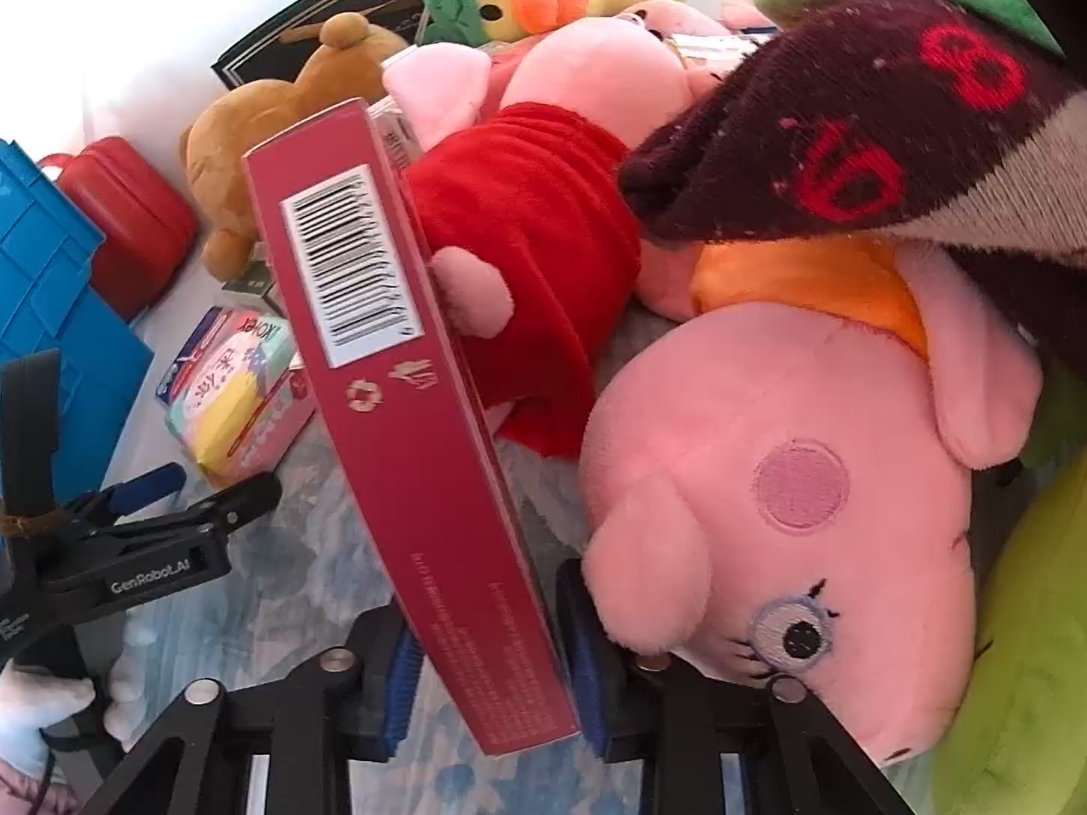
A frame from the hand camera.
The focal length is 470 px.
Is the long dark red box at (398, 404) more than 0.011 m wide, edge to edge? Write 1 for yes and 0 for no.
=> 1
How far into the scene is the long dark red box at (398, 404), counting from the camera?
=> 7.1 cm
